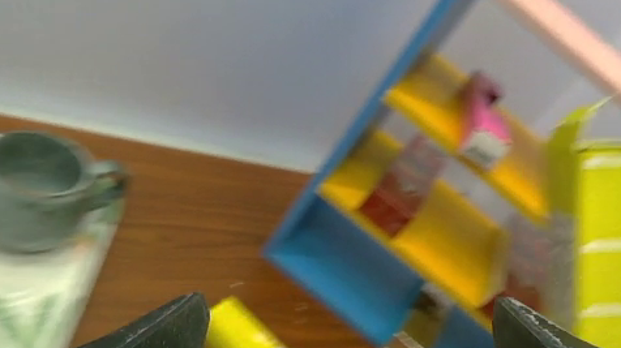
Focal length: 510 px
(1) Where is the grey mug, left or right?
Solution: Left.
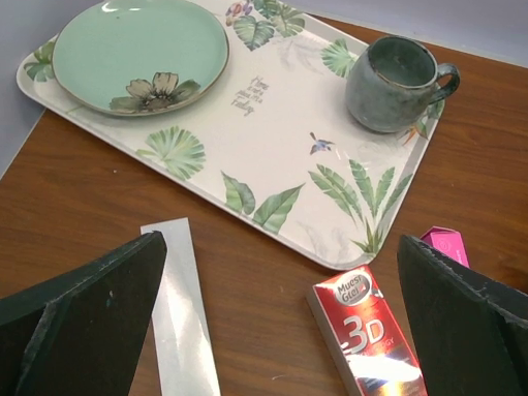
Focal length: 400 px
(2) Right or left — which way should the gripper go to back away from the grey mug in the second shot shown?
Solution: Left.
